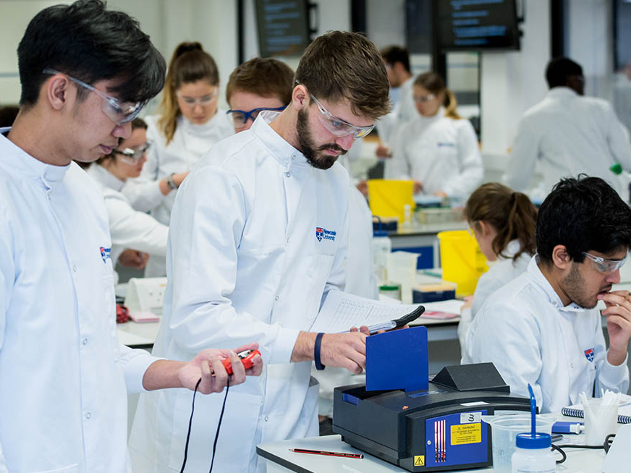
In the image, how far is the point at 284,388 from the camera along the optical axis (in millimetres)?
2280

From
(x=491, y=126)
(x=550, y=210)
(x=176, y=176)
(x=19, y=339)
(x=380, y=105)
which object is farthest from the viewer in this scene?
(x=491, y=126)

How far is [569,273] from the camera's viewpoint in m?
2.56

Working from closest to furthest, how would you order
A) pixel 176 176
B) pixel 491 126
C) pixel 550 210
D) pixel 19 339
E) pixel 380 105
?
pixel 19 339, pixel 380 105, pixel 550 210, pixel 176 176, pixel 491 126

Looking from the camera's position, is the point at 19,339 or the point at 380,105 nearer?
the point at 19,339

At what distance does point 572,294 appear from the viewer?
8.47ft

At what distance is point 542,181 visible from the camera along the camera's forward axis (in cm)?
674

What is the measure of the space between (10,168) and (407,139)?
567 cm

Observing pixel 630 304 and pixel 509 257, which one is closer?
pixel 630 304

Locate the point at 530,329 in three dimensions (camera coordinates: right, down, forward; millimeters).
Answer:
(571, 247, 2519)

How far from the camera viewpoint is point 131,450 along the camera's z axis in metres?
2.45

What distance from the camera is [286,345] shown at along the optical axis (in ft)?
6.90

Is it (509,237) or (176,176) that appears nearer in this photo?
(509,237)

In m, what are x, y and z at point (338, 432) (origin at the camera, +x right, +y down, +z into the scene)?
(0.05, 0.45, 2.18)

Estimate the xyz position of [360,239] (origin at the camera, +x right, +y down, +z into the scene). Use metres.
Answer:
(0.13, 0.01, 2.86)

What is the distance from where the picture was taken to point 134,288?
3793 mm

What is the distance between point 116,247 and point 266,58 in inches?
65.1

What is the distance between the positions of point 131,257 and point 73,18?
10.6ft

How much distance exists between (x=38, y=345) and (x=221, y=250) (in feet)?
2.06

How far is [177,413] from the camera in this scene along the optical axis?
2.25 m

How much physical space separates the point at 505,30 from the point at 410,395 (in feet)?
17.5

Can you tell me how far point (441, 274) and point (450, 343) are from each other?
61 centimetres

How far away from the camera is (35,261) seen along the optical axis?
5.10ft
